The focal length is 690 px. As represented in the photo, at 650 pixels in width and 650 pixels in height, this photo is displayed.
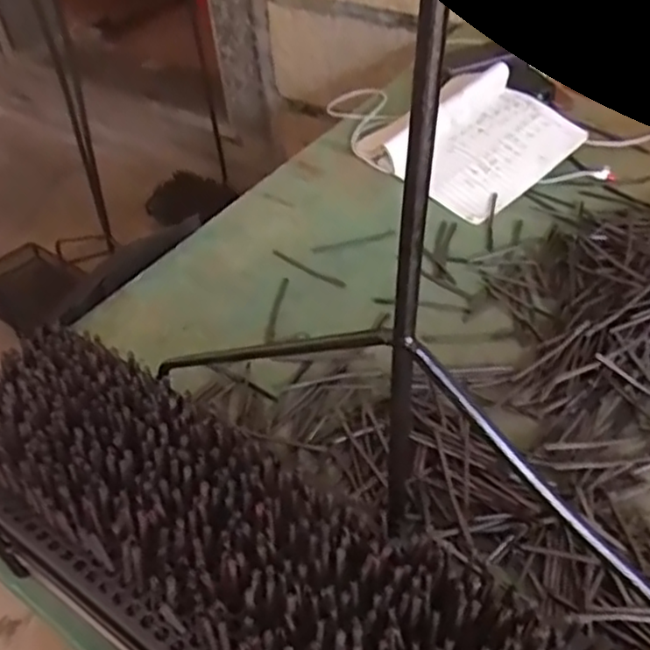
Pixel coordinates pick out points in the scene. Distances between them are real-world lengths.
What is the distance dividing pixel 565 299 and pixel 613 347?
0.082m

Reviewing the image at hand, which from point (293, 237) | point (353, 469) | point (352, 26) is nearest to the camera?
point (353, 469)

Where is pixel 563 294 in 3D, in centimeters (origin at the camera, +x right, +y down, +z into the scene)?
(23.8, -3.0, 68.9)

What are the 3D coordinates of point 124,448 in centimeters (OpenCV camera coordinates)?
(-12.7, 7.8, 43.7)

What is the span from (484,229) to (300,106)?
940 millimetres

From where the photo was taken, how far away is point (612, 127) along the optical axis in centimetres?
92.0

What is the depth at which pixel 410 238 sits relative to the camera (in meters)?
0.279

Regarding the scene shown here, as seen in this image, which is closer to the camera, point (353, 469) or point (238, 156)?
point (353, 469)

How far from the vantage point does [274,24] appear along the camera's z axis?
149.9 centimetres

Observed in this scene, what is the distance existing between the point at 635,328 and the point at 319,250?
0.329 m

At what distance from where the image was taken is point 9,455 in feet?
1.465

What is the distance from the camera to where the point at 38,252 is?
63.28 inches

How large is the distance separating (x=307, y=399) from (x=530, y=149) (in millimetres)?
455

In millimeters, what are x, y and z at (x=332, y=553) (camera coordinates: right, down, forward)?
(4, 127, 383)

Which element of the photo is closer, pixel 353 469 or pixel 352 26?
pixel 353 469

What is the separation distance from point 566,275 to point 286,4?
997 mm

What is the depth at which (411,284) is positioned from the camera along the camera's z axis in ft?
0.971

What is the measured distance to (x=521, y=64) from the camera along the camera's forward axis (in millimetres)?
965

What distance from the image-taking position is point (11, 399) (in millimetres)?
480

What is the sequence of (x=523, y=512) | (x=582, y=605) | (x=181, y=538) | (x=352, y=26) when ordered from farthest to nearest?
(x=352, y=26), (x=523, y=512), (x=582, y=605), (x=181, y=538)

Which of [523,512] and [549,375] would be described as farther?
[549,375]

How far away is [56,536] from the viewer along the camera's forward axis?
430 millimetres

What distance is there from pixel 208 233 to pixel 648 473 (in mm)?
516
